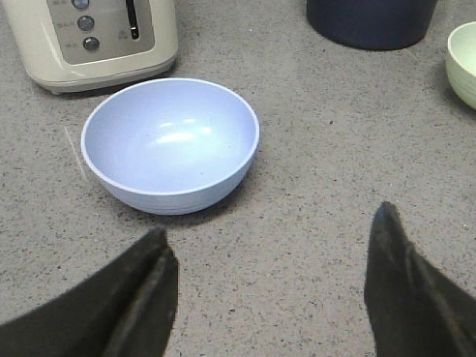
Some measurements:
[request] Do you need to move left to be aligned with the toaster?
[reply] Yes
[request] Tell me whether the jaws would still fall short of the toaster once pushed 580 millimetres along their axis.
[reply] No
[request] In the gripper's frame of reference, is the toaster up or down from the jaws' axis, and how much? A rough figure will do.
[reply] Roughly 47 millimetres up.
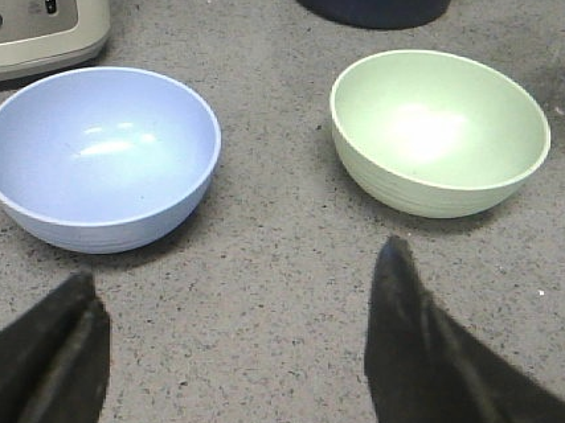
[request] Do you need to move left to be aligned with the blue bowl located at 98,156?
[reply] Yes
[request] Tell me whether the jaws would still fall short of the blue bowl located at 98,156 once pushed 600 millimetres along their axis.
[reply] No
